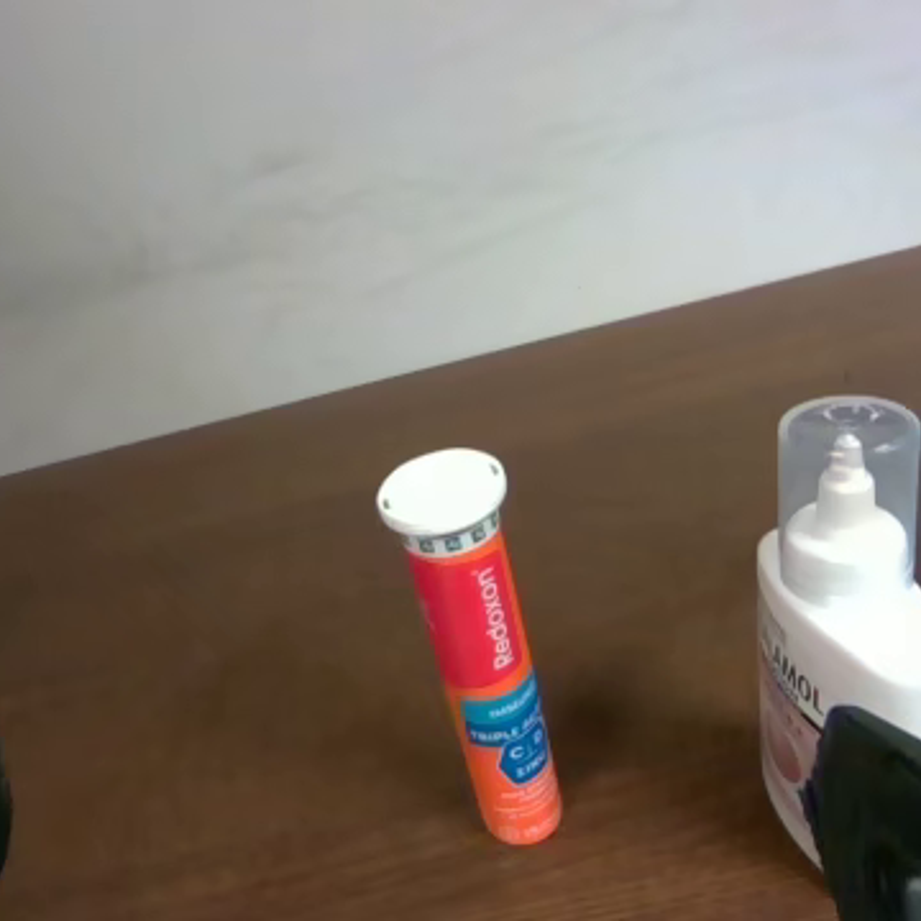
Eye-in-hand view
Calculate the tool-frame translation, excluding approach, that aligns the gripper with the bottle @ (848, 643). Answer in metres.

right: 0.104 m; down: 0.054 m

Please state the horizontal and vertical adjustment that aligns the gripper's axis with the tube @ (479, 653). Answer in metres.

right: 0.018 m; down: 0.078 m

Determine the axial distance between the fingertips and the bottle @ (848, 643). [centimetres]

8.9 cm

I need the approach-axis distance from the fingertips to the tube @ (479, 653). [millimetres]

114 mm

